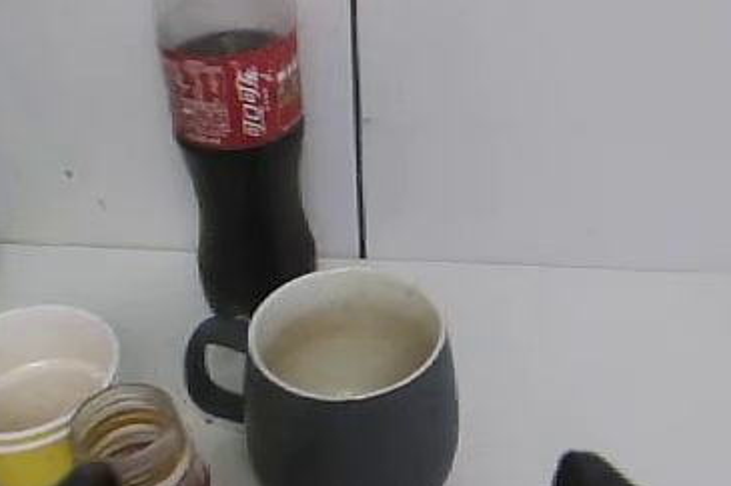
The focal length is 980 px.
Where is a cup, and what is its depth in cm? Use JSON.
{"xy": [349, 403], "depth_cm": 34.9}
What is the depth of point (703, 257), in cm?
50.7
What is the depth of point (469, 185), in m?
0.495
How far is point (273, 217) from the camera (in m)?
0.454
